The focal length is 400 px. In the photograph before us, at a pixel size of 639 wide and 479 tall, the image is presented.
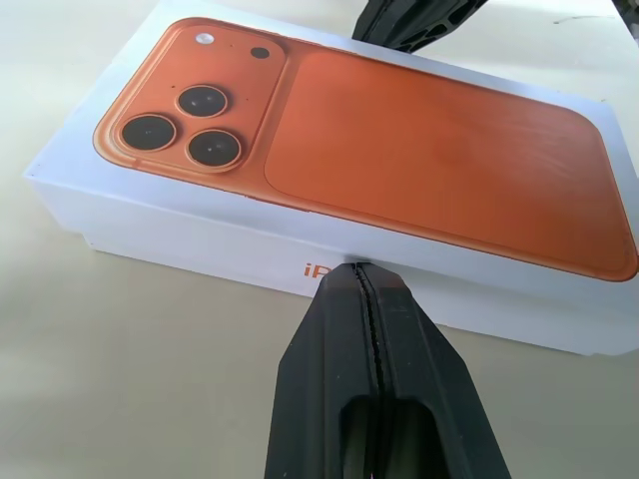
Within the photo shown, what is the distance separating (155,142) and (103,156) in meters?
0.013

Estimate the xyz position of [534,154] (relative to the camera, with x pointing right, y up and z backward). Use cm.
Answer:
(6.7, 2.7, -12.1)

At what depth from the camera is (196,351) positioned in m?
0.112

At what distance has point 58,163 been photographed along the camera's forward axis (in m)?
0.096

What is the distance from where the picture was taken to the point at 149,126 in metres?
0.105

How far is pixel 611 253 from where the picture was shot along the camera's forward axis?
0.342 ft

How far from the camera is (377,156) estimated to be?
10.8 centimetres

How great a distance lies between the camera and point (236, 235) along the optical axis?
9.7 cm

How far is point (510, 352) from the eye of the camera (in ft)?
0.404

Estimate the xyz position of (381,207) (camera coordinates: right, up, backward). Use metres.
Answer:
(0.016, 0.008, -0.099)

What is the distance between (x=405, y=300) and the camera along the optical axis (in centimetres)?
7.3

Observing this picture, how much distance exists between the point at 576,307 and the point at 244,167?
0.092 m

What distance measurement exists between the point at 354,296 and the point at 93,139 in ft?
0.259

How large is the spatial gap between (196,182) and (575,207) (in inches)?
4.12

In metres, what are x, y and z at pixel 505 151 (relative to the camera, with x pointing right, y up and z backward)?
(0.056, 0.027, -0.119)

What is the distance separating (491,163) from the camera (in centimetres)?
11.5

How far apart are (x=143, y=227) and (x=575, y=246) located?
0.372ft

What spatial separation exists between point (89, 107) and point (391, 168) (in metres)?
0.084
